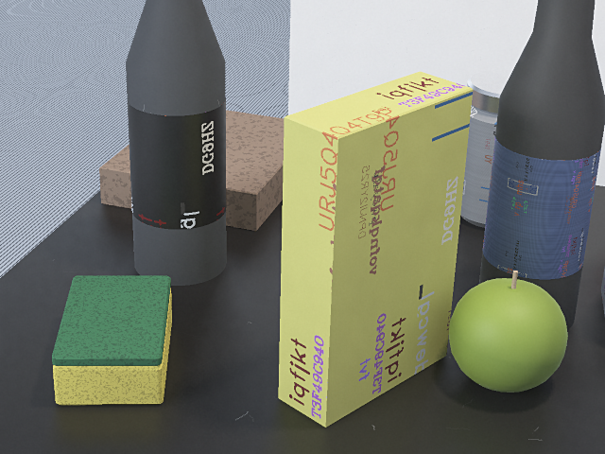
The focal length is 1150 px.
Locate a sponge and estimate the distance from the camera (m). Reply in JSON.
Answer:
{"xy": [113, 340], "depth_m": 0.612}

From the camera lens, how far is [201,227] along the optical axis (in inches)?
28.18

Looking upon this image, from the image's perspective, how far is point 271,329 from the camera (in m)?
0.685

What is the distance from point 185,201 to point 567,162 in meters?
0.229

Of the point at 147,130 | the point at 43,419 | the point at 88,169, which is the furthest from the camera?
the point at 88,169

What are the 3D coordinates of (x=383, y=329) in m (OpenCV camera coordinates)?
(0.043, 0.054, 0.607)

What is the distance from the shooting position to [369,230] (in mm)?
568

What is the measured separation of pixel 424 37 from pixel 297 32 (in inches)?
5.71

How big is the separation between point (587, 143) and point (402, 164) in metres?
0.127

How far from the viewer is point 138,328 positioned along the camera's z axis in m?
0.623

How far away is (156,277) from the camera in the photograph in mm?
674

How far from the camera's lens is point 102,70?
3.545 m

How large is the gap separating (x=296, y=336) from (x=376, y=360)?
0.049 meters

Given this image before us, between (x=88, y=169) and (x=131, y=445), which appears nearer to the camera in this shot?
(x=131, y=445)

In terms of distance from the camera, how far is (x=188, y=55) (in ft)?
2.189

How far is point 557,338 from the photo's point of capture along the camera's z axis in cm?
60.8

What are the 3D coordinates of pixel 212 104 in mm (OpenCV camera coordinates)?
(-54, -73, 686)

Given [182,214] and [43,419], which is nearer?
[43,419]
